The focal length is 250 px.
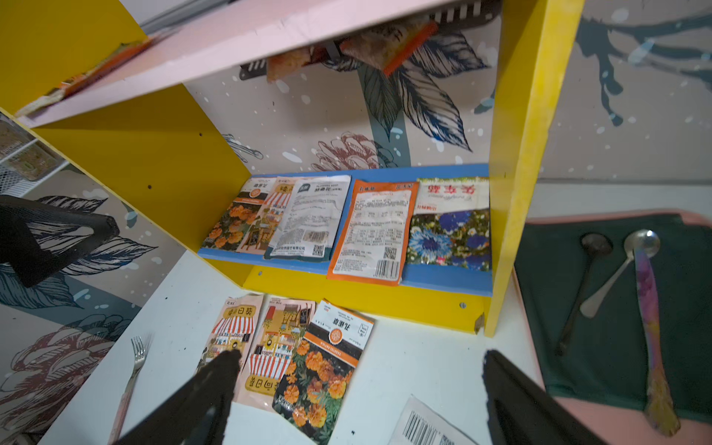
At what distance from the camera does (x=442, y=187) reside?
0.375 meters

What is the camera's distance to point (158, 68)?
0.561 ft

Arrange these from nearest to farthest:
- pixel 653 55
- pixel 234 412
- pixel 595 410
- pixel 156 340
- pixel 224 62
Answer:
pixel 234 412 < pixel 224 62 < pixel 595 410 < pixel 653 55 < pixel 156 340

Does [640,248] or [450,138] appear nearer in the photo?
[640,248]

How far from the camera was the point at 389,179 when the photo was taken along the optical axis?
42.6 centimetres

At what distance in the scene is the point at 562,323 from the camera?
0.351 m

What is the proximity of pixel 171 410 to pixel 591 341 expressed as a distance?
0.456 meters

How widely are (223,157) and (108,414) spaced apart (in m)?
0.515

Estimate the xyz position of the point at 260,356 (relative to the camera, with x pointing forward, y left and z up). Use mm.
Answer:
(458, 177, -234)

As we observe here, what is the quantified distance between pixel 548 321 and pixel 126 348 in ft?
2.752

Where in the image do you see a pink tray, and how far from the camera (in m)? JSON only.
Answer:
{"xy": [616, 420], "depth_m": 0.282}

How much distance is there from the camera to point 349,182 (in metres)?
0.450

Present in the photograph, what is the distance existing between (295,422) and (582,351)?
411 millimetres

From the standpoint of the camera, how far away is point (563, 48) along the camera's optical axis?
0.104m

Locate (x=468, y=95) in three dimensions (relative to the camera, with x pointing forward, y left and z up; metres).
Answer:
(0.491, -0.218, 0.227)

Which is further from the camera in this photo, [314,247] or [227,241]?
[227,241]

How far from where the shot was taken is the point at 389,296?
1.462 ft

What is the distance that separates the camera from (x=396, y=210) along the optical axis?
36.9 cm
